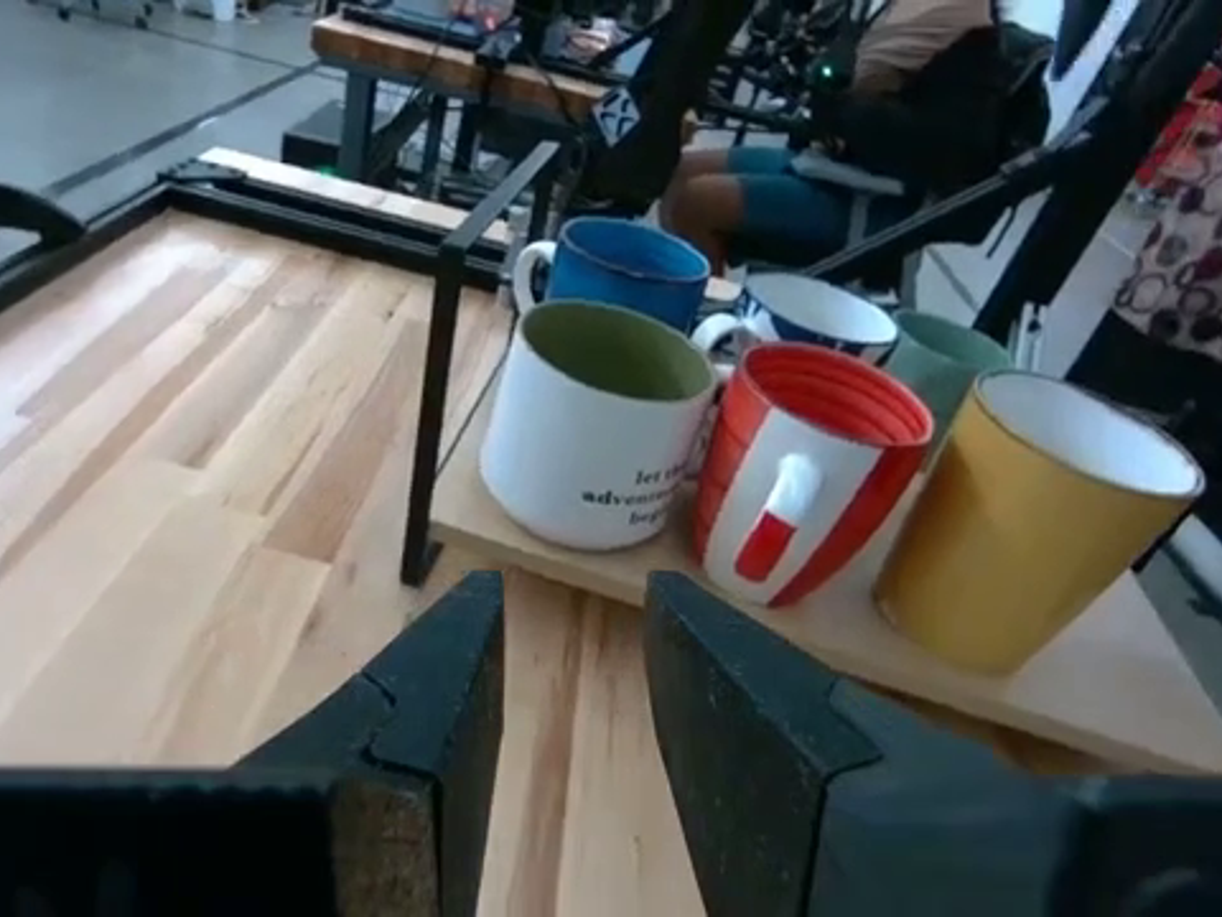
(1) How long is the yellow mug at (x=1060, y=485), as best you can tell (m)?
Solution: Roughly 0.137m.
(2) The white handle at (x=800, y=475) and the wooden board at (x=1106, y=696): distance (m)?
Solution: Roughly 0.217m.
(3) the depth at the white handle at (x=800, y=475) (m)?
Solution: Roughly 0.327m.
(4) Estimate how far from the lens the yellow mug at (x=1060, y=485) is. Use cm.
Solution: Roughly 33.0cm.
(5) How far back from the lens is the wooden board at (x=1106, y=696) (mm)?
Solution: Roughly 397mm.
